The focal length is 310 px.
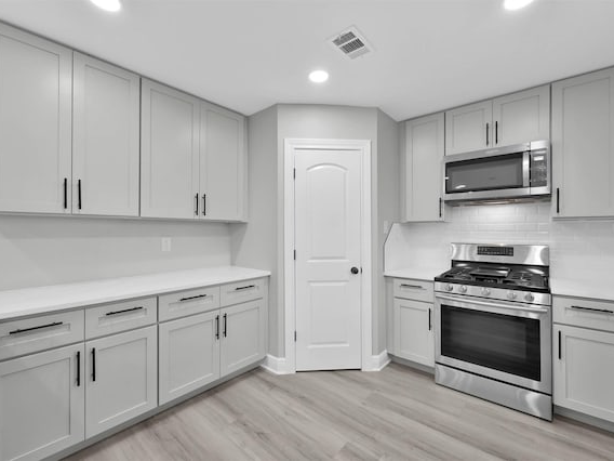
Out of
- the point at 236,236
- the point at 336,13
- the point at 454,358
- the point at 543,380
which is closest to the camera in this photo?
the point at 336,13

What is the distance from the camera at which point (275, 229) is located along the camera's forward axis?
2.97 metres

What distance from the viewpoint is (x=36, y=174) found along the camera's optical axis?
201 centimetres

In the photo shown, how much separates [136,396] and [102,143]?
179 cm

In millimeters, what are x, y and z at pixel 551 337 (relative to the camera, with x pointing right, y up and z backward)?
(1806, -784, -2232)

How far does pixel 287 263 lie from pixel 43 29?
234cm

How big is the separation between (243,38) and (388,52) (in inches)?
38.8

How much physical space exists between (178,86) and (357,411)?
2.99 meters

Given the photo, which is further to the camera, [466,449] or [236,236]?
[236,236]

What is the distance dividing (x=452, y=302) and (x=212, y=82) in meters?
2.77

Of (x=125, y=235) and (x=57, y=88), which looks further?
(x=125, y=235)

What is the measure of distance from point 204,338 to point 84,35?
7.39ft

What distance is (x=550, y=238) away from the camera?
2.75m

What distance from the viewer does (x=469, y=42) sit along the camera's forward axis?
6.60ft

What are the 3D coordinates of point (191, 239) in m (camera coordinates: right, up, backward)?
(-1.17, -0.09, -3.17)

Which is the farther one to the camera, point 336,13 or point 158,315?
point 158,315

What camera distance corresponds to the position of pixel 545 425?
2.15 m

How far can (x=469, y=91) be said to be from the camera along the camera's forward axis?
2.68 meters

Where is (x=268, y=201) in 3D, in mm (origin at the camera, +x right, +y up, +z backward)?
(-374, 282, -3048)

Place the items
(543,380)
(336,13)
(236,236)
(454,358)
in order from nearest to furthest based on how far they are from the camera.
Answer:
(336,13)
(543,380)
(454,358)
(236,236)

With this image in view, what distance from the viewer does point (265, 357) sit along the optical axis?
304 centimetres

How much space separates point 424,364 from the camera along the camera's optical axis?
2.88m

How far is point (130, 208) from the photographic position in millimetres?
2420
